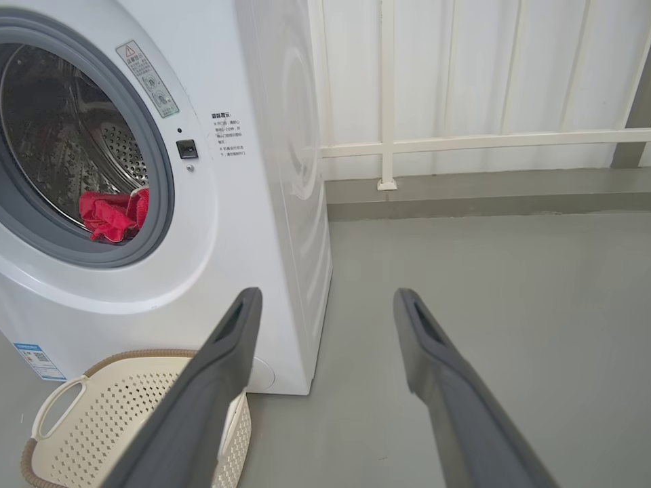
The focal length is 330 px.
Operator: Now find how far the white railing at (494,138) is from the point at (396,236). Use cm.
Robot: It's about 50.9 centimetres.
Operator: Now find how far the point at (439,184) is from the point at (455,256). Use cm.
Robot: It's about 43.8 centimetres.
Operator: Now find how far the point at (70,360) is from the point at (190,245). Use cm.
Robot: It's about 41.0 centimetres.
